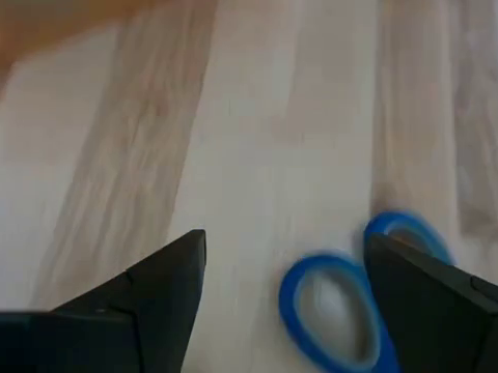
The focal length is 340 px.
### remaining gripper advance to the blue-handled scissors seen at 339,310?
Something like 2cm.

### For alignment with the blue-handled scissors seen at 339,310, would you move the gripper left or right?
Right!

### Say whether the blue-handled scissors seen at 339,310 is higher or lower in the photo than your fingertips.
In the photo, the blue-handled scissors seen at 339,310 appears lower than the fingertips.

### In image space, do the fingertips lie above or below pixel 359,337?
The fingertips appear above pixel 359,337 in the picture.

